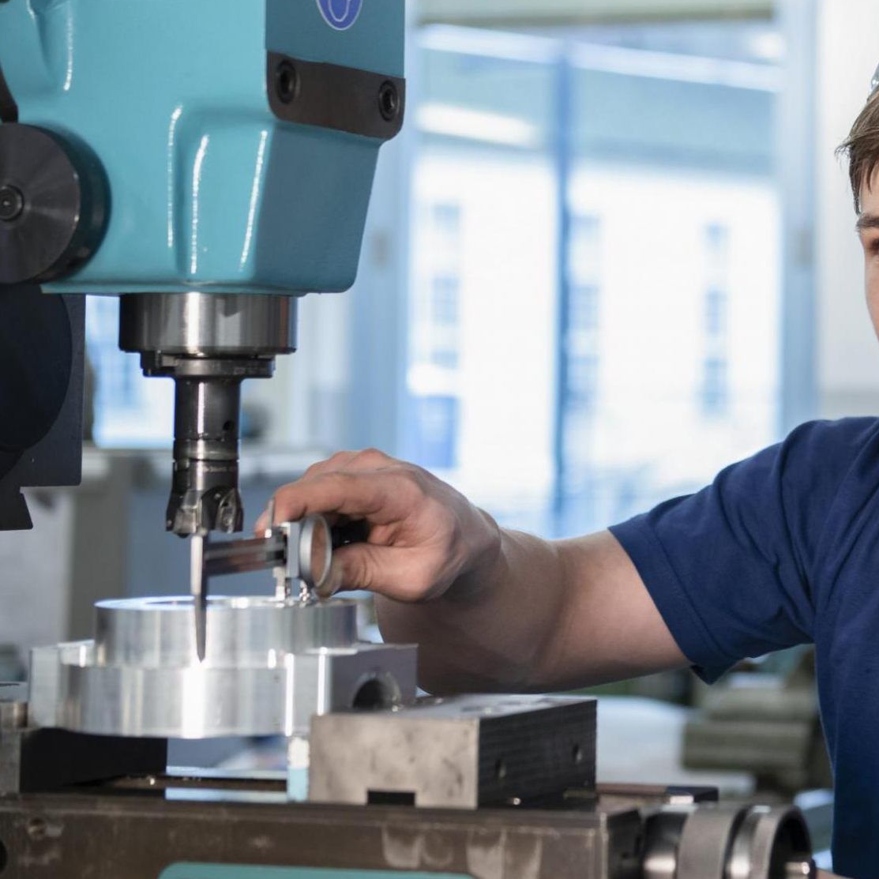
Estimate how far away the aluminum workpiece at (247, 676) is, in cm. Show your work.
Opposite edges: (28, 666), (415, 666)
Actual span ≈ 15.9 cm
Span in pixels = 415 − 28 = 387 px
Focal length ≈ 3140 px
Distance from the camera = focal length × actual span / span in pixels = 3140 × 15.9 / 387 = 129.0 cm
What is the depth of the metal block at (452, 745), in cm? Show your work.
Opposite edges: (308, 751), (596, 751)
Actual span ≈ 11.5 cm
Span in pixels = 596 − 308 = 288 px
Distance from the camera = focal length × actual span / span in pixels = 3140 × 11.5 / 288 = 125.4 cm
